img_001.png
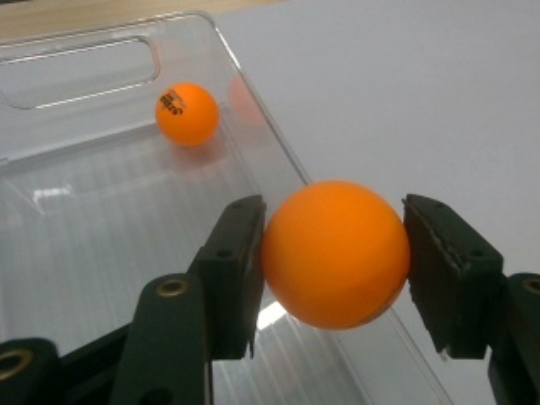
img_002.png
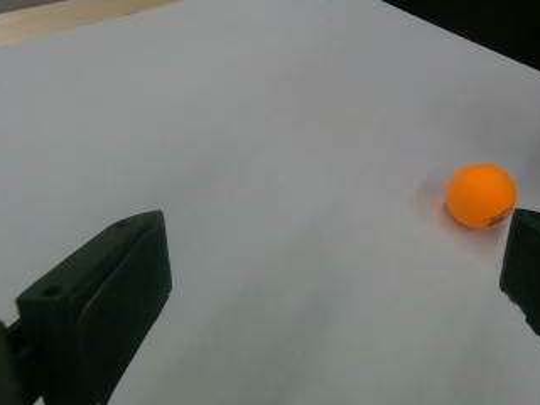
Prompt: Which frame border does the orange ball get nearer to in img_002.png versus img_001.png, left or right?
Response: right

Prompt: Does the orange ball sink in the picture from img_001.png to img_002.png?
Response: yes

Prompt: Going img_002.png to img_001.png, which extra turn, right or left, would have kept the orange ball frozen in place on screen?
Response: left

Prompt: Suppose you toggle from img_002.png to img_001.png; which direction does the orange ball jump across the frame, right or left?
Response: left

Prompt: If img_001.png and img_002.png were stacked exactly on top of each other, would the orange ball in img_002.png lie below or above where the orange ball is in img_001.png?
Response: below

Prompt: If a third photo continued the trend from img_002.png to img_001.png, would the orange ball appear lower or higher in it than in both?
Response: higher

